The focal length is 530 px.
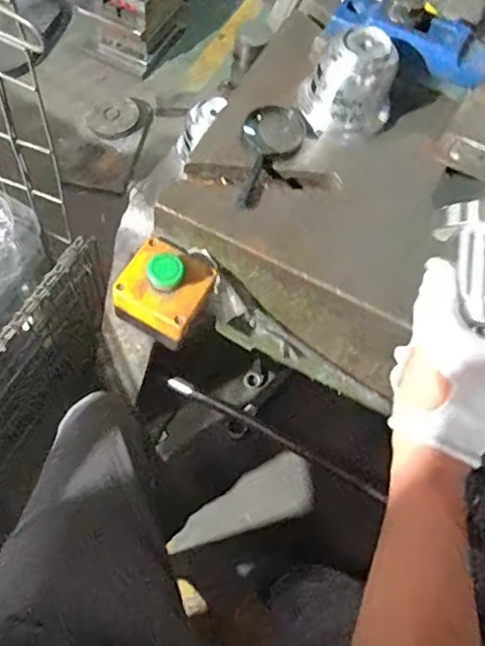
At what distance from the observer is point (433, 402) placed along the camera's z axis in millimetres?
348

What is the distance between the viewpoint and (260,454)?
1.163 metres

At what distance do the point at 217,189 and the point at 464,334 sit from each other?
272 millimetres

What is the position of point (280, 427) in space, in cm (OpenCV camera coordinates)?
(6.6, 22.7, 121.3)

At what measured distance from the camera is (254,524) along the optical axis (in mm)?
1109

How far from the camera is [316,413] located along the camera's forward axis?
120.5 cm

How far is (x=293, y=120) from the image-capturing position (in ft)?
1.753

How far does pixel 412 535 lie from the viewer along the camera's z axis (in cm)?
37.0

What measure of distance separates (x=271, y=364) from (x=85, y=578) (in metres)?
0.745

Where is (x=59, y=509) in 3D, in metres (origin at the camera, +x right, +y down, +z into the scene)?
(-0.212, 0.209, 0.585)

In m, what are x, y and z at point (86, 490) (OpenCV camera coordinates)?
(-0.186, 0.192, 0.600)

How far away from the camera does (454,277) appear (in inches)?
14.26

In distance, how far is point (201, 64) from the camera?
5.210 feet

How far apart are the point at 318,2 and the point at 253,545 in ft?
3.080

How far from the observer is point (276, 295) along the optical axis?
20.80 inches

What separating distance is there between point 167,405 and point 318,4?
81.6 centimetres

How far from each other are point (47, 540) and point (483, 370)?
18.28 inches

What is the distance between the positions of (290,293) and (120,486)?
30.8 centimetres
